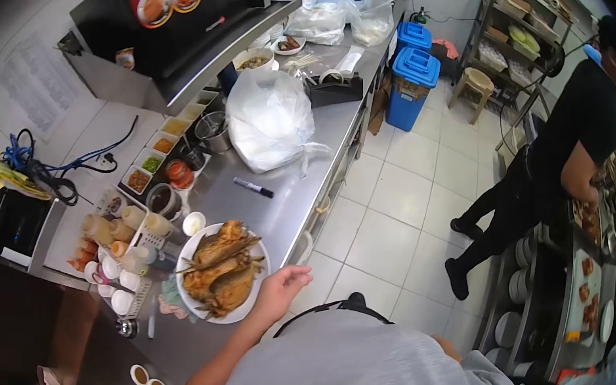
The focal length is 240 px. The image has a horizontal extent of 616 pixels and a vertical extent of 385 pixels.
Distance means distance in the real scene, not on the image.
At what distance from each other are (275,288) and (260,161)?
16.28 inches

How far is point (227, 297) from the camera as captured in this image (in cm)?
50.1

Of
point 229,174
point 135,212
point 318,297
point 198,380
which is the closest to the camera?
point 198,380

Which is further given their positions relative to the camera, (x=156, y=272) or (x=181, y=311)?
(x=156, y=272)

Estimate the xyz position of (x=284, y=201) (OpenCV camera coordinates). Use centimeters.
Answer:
(-6.5, 2.5, 67.4)

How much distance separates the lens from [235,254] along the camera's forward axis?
547 mm

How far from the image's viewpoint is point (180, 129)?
72.1 centimetres

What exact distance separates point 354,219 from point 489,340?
1.210 metres

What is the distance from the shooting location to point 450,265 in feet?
4.291

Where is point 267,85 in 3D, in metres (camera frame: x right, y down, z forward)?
(-0.134, -0.372, 0.779)

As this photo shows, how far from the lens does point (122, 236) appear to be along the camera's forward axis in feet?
1.568

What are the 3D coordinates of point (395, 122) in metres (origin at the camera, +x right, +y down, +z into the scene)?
(0.703, -0.564, 1.807)

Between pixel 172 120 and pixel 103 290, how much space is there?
0.628 m

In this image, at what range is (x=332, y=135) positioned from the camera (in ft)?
2.830

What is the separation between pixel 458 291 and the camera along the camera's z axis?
1.248 m

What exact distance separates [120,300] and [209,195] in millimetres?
437

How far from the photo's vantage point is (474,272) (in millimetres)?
1240

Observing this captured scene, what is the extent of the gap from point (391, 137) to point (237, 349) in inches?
71.45

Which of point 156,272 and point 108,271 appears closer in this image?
point 108,271

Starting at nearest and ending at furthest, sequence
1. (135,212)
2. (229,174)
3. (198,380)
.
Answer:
(198,380) < (135,212) < (229,174)

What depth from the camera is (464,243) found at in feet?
4.516

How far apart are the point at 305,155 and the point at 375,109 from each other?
1455 mm
